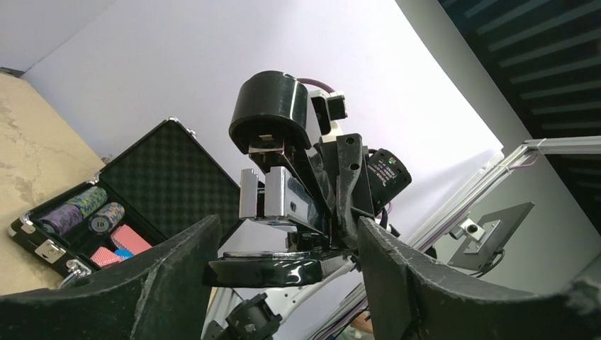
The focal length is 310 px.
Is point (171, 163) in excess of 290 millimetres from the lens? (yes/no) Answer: yes
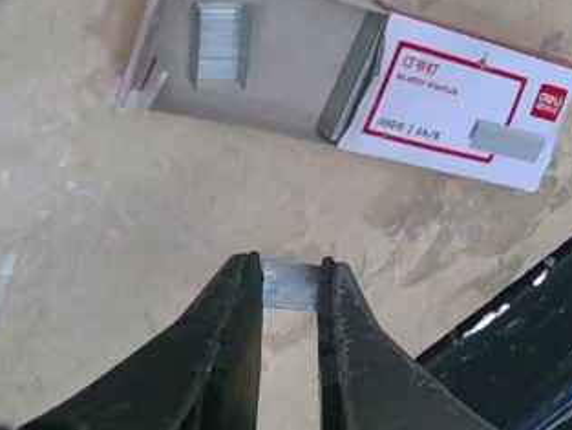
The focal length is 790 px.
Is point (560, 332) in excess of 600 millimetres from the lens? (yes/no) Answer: no
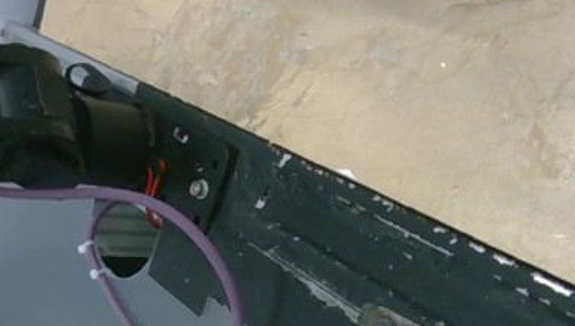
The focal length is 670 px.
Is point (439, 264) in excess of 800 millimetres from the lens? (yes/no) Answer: no
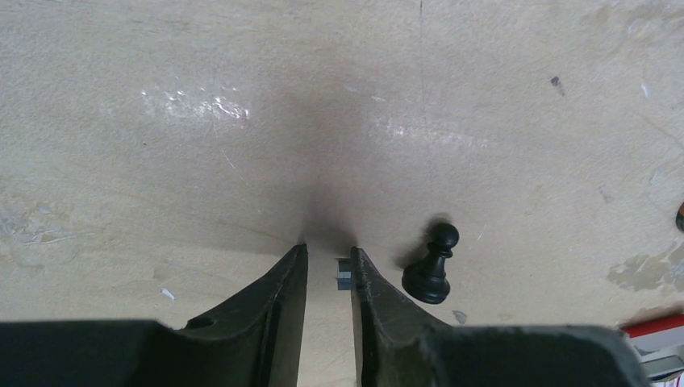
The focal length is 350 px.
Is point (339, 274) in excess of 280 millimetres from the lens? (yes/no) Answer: no
